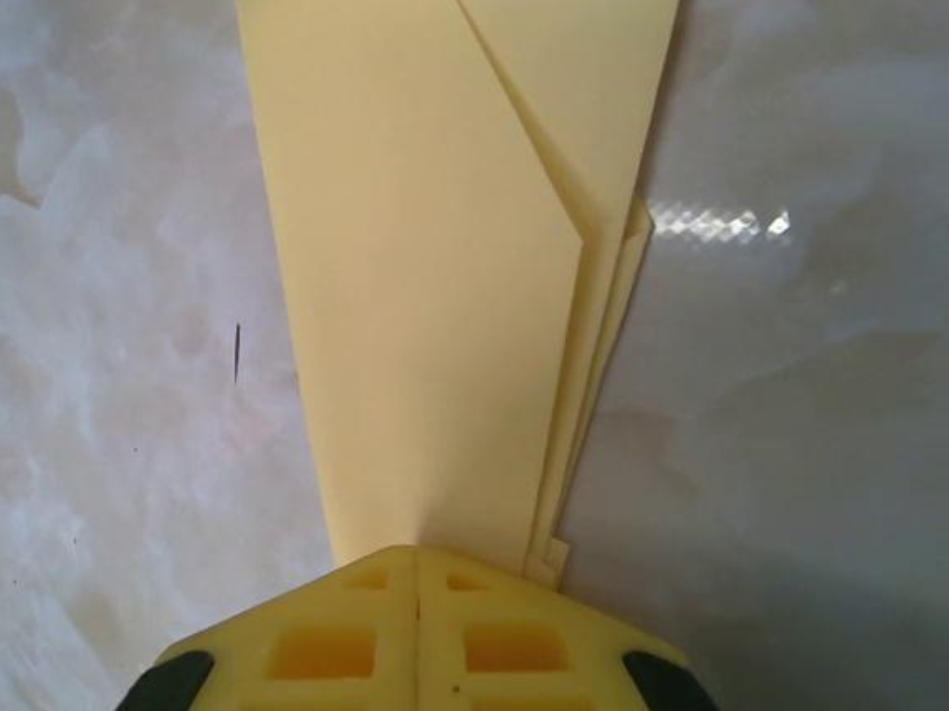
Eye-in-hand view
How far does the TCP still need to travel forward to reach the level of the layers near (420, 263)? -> Still 0.4in.
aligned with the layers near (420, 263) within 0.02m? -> no
